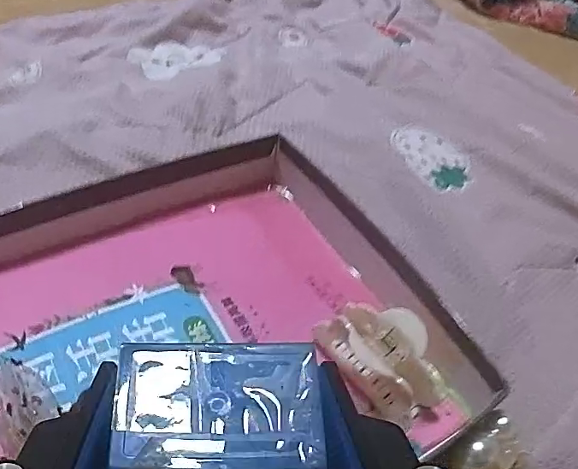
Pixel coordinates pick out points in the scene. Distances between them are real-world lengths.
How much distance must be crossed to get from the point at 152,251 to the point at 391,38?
37.0cm

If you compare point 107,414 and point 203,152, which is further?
point 203,152

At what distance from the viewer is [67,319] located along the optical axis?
0.27 m

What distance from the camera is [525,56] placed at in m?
0.65

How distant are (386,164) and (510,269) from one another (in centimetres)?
11.9

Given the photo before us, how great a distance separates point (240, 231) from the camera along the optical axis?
338 millimetres

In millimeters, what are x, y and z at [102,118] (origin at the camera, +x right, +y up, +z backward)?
(-144, 93, -388)

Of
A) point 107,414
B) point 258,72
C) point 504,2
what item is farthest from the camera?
point 504,2

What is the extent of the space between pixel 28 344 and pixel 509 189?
1.169 feet

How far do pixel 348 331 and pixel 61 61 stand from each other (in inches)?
14.65

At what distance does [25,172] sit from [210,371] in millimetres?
297

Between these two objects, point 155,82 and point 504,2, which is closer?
point 155,82

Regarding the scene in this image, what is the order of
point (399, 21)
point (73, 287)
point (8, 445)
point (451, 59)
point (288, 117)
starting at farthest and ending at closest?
1. point (399, 21)
2. point (451, 59)
3. point (288, 117)
4. point (73, 287)
5. point (8, 445)

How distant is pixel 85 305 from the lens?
280 millimetres

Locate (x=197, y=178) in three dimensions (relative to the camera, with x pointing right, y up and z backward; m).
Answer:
(-0.060, 0.037, -0.341)

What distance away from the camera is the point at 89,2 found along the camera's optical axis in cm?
61.2

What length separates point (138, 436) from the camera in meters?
0.09

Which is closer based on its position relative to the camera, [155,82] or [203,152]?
[203,152]

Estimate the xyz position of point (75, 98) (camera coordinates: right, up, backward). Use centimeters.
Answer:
(-17.5, 11.6, -40.5)

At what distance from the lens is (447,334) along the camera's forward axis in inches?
10.69

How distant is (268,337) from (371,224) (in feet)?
0.29

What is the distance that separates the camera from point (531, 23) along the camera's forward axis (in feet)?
2.49

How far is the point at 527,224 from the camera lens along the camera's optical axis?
36.9 centimetres
